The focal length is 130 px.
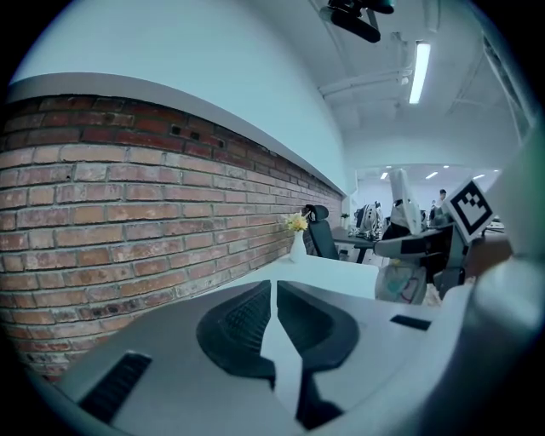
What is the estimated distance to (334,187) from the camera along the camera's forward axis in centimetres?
183.1

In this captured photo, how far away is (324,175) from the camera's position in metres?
1.219

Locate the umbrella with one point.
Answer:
(398,276)

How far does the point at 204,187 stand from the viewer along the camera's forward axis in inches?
18.04

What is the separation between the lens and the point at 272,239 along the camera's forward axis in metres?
0.792

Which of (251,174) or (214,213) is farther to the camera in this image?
(251,174)

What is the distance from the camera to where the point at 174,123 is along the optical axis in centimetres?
33.5

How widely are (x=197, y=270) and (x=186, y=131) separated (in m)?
0.533

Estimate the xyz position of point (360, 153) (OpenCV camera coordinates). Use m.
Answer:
(2.140, -1.570, 2.580)

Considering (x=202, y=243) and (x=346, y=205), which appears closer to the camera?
(x=202, y=243)

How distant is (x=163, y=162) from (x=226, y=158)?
260mm

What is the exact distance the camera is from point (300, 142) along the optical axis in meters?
0.780

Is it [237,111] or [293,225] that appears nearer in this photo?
[237,111]

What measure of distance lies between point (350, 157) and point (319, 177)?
226.7cm

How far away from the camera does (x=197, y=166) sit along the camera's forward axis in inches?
16.93

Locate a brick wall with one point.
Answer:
(128,220)

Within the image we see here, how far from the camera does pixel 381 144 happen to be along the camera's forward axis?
88.81 inches

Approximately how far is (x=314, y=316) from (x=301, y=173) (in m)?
1.160

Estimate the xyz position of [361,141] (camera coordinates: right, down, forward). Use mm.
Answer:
(2199, -1894, 2536)
